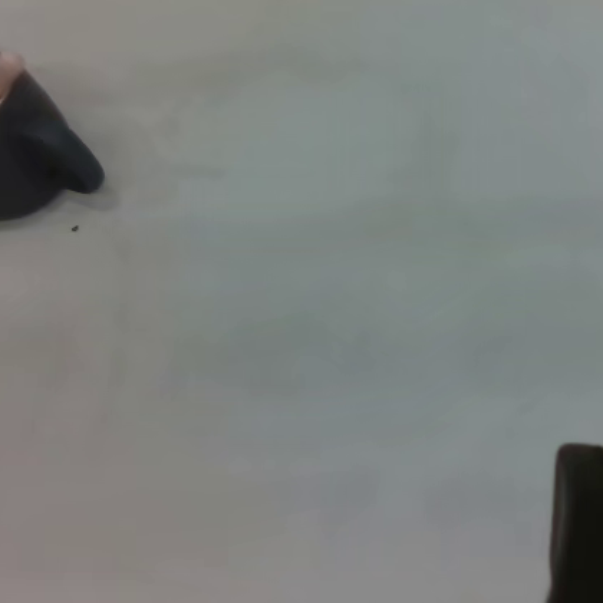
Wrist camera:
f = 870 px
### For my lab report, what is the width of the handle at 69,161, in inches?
~0.9 inches

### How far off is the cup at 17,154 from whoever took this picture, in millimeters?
~472 millimeters

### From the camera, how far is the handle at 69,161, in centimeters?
~48.3 centimeters

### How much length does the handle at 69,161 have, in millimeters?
~47 millimeters

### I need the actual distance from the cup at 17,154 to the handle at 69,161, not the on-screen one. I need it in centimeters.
~2.6 centimeters

